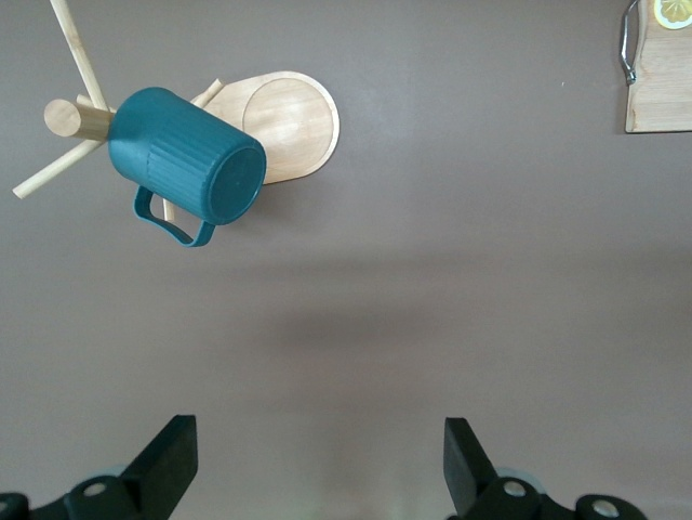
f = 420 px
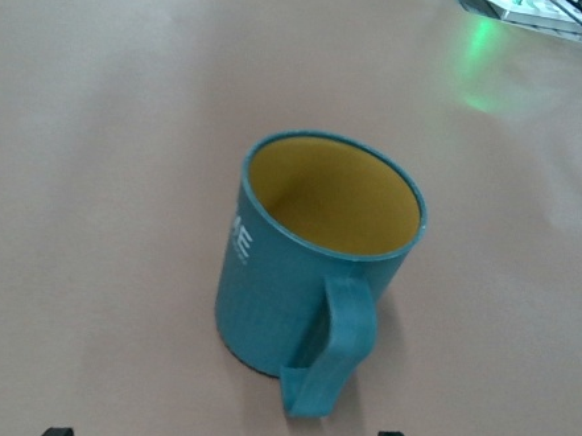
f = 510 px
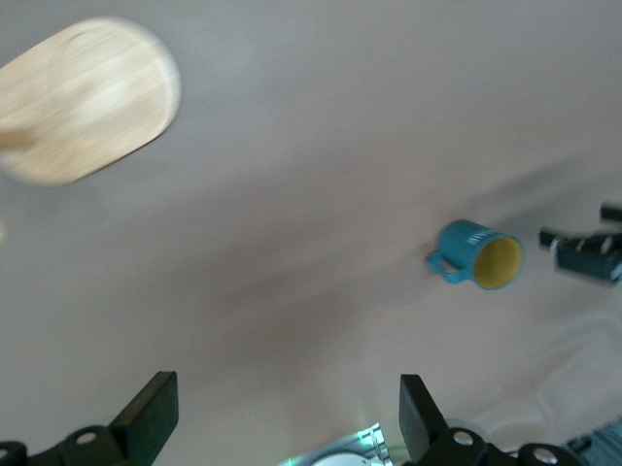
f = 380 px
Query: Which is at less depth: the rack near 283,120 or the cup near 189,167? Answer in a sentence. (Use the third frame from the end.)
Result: Of the rack near 283,120 and the cup near 189,167, the lower depth value goes to the cup.
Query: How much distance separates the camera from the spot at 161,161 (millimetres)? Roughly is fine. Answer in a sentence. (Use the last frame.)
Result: Relative to the camera, the spot at 161,161 sits at a depth of 459 millimetres.
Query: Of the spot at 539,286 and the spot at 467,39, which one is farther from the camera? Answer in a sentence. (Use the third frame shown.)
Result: Comparing how far the spot at 467,39 and the spot at 539,286 are from the camera, the farther is the spot at 539,286.
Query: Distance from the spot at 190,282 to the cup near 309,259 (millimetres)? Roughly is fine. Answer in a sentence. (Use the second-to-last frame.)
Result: The direct distance between the cup near 309,259 and the spot at 190,282 works out to 109 millimetres.
